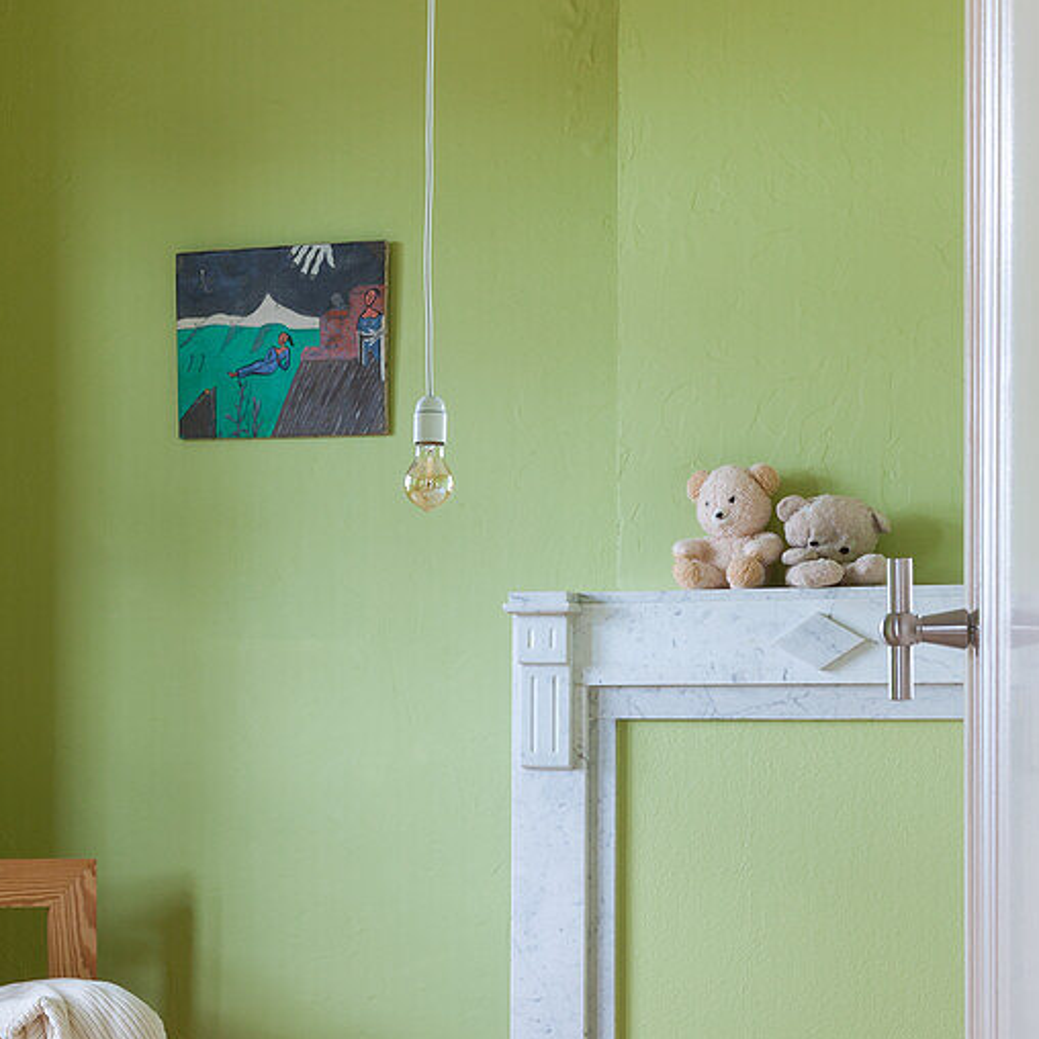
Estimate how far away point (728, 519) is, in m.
4.336
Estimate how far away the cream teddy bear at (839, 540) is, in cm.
425.8
